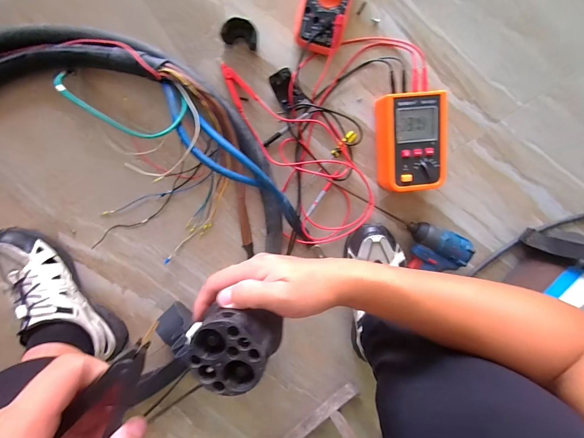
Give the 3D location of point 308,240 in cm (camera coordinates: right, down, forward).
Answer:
(3.1, 3.9, 57.1)

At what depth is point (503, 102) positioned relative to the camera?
0.574m

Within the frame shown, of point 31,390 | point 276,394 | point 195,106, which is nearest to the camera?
point 31,390

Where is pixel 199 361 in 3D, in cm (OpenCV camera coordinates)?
(-7.3, 11.3, 24.5)

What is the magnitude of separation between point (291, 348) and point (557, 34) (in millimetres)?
801

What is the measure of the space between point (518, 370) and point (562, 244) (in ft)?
1.413

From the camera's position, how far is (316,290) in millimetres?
267

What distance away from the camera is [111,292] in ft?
1.873

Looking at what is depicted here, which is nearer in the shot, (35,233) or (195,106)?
(195,106)

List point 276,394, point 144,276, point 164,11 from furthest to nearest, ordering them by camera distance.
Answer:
point 276,394, point 144,276, point 164,11

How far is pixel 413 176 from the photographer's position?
520 millimetres

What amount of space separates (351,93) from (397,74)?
0.079m

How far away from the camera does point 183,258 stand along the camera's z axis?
1.871 feet

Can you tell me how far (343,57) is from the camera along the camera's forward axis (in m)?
0.531

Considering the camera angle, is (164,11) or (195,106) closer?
(195,106)

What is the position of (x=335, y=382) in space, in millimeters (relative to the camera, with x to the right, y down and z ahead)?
(91, 347, 653)

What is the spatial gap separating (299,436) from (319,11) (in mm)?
795

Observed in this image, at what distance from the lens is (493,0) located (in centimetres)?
56.6

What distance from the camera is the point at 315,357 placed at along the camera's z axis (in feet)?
2.184

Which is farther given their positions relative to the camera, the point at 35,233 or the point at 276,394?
the point at 276,394

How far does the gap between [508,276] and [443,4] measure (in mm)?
529

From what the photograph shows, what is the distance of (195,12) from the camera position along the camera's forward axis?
0.505 m

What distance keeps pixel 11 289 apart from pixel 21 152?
22.5 centimetres
